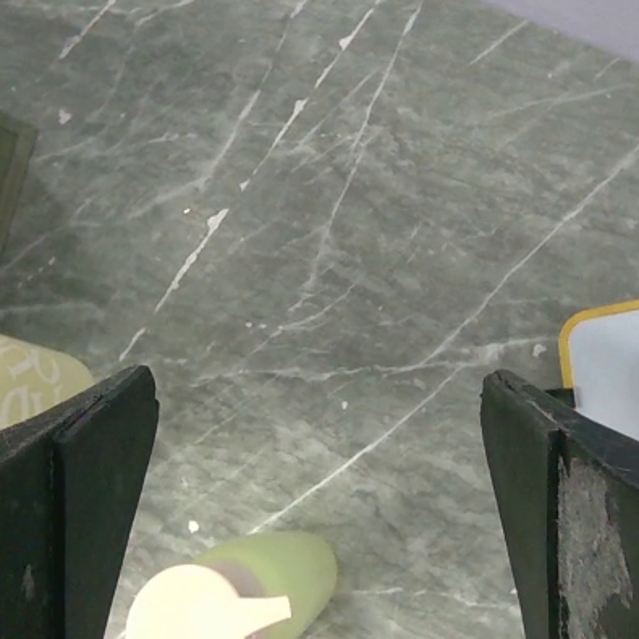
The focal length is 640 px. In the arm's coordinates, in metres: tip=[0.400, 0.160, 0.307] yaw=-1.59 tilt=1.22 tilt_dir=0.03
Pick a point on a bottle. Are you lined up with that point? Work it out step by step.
Bottle: pixel (217, 618)
Going straight down, the gripper lands at: (385, 474)
Error right in the picture ≈ -0.057 m
Error up in the picture ≈ -0.068 m
Picture right, in the arm's axes = (cos(yaw), sin(yaw)) = (cos(-1.59), sin(-1.59)) = (-0.019, -1.000)
Picture up, in the arm's axes = (-sin(yaw), cos(yaw)) = (1.000, -0.019)
Move = error right · picture right + error up · picture up = -0.057 · (-0.019, -1.000) + (-0.068) · (1.000, -0.019) = (-0.067, 0.058) m
Target = tip + move = (0.400, 0.160) + (-0.067, 0.058) = (0.333, 0.218) m
Length of the move = √((-0.067)² + 0.058²) = 0.089 m
Lined up (within 0.02 m)? 0.089 ≥ 0.02, so no
